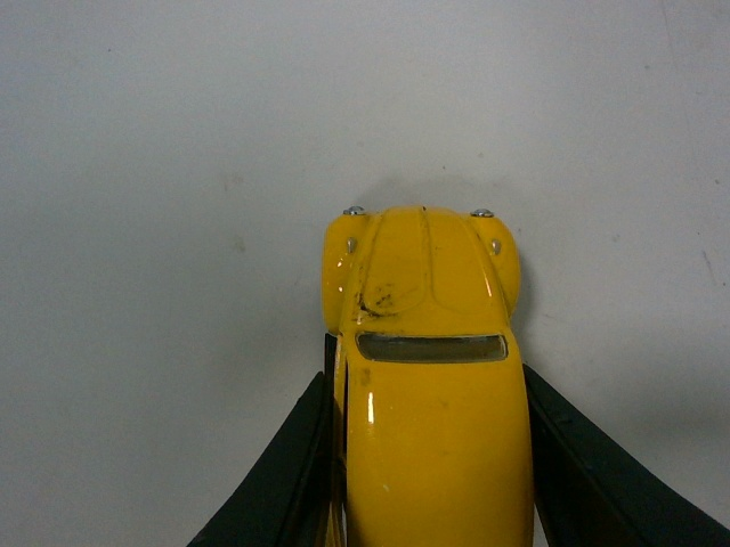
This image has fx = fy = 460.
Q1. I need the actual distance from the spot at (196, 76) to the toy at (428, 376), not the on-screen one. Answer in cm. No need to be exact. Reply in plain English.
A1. Best guess: 11 centimeters.

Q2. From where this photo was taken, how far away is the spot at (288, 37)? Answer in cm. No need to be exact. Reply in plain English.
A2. That's 14 centimeters.

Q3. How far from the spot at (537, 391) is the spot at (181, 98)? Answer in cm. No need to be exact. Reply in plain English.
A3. About 13 centimeters, straight-line.

